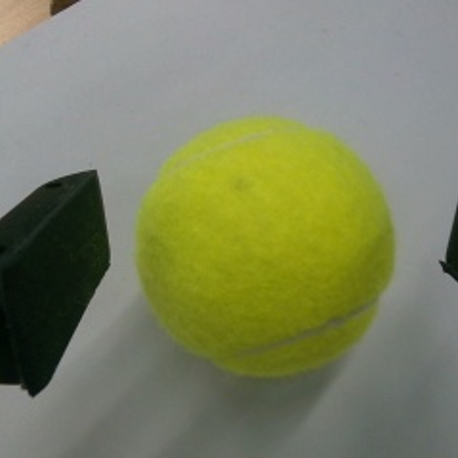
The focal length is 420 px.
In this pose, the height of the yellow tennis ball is 0.06 meters.
